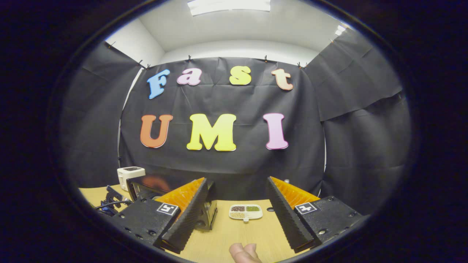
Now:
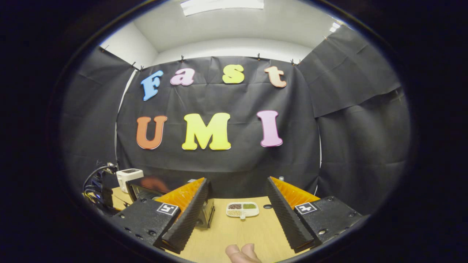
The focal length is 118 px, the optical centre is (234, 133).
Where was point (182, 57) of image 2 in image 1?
[189, 57]
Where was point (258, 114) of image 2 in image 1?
[264, 116]
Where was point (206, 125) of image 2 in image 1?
[212, 125]
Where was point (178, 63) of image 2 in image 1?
[185, 62]
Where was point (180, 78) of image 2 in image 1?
[187, 77]
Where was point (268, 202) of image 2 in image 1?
[271, 205]
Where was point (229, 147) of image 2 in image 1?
[234, 148]
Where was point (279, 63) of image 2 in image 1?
[286, 66]
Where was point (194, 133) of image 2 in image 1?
[200, 134]
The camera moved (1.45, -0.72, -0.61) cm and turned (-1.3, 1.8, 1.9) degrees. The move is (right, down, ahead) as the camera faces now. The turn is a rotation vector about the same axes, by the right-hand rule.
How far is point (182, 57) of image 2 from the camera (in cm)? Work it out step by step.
In image 1: (189, 57)
Lens distortion: too large to triangulate
Estimated depth ~ 85.2 cm
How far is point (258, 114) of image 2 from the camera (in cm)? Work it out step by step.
In image 1: (264, 116)
Lens distortion: small
Corrected for the turn = (264, 116) rotated by (1.3, -1.8, -1.9) degrees = (260, 112)
Parallax in x = 260 - 258 = 2 px, too small to triangulate
Estimated depth ~ 83.2 cm
